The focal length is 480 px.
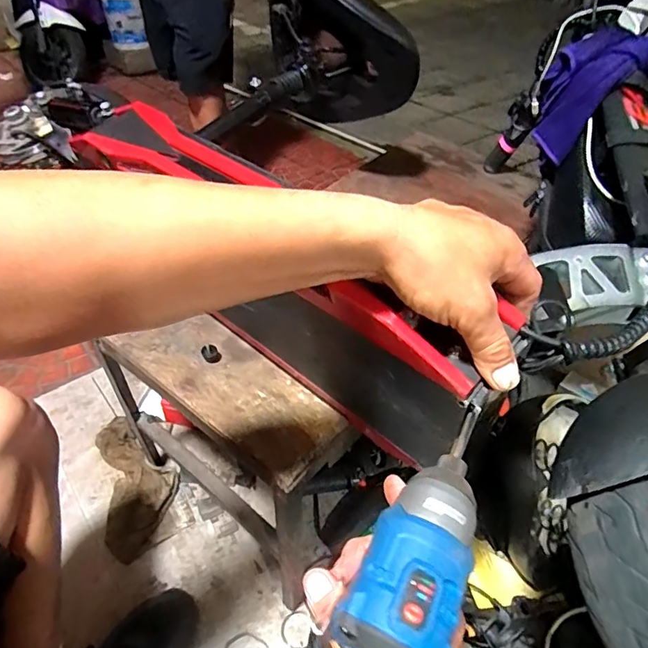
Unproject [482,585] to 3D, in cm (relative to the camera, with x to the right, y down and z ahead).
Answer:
(24.8, 41.1, 74.4)

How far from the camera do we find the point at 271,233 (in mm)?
251

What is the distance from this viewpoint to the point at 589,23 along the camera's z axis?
0.73m

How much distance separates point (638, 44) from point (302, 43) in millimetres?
460

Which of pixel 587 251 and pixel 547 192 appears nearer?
pixel 587 251

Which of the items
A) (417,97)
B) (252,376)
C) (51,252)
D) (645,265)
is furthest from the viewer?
(417,97)

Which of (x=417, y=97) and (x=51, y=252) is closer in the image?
(x=51, y=252)

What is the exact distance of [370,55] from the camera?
2.526 ft

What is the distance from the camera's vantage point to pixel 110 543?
0.77 metres

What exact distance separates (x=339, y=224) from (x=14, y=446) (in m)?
0.39

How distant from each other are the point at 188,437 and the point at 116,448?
0.435ft

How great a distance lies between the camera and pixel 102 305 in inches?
9.15

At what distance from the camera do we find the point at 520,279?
328 millimetres

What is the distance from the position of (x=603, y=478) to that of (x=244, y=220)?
0.25 metres

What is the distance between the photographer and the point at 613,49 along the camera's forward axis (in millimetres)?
609

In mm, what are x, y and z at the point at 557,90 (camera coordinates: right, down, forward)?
(308, -308, 649)

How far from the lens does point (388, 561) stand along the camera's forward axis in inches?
9.55

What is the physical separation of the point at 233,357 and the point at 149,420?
271 millimetres

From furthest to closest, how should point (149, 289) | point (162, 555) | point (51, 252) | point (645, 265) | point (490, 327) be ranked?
point (162, 555) → point (645, 265) → point (490, 327) → point (149, 289) → point (51, 252)

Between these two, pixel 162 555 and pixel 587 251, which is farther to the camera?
pixel 162 555

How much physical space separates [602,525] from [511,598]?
22.30 inches

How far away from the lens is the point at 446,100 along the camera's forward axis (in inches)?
87.80

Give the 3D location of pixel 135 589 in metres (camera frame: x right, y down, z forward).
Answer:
(-0.293, 0.415, 0.722)
